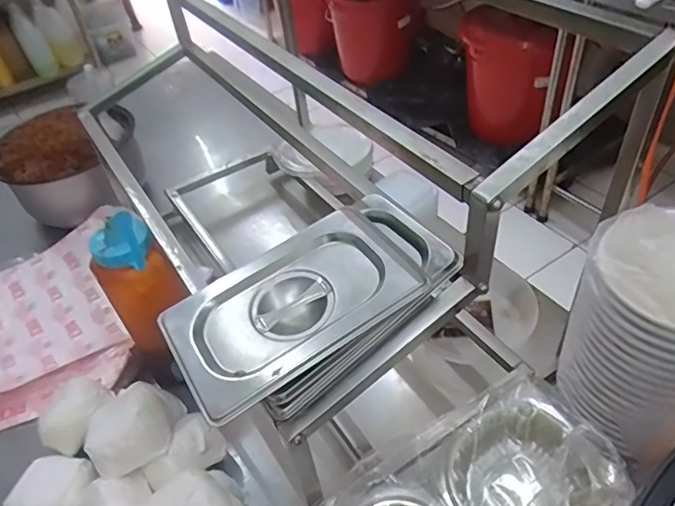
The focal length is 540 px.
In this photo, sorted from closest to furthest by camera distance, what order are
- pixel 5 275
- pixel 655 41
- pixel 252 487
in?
pixel 655 41 < pixel 252 487 < pixel 5 275

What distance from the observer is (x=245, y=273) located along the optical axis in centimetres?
41.8

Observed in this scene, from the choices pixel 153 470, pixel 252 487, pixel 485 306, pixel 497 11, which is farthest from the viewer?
pixel 497 11

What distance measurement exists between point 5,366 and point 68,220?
30.1 centimetres

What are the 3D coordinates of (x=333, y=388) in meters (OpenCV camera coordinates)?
(-0.003, 0.095, 0.375)

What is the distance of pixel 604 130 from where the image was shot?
1.770 metres

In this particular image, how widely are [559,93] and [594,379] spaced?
1.443 m

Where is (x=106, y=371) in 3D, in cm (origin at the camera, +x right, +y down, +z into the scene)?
(-29.0, 14.9, 67.0)

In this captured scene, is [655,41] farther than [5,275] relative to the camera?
No

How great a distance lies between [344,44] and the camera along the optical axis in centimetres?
236.9

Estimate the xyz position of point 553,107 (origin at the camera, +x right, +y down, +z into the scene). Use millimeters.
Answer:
(692, -467, 1716)

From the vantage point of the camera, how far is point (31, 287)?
30.94 inches

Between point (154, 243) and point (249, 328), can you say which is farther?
point (154, 243)

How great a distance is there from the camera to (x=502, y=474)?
0.474 meters

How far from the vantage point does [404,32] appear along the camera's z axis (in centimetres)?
237.9

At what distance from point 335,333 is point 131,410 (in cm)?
27.5

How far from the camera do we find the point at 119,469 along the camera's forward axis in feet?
1.701

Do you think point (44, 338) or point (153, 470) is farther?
point (44, 338)

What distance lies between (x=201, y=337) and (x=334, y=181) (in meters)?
0.512

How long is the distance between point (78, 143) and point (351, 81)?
74.81 inches

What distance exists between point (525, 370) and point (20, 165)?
0.781 metres

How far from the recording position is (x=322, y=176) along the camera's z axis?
33.38 inches

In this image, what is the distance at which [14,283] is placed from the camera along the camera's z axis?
0.799 m
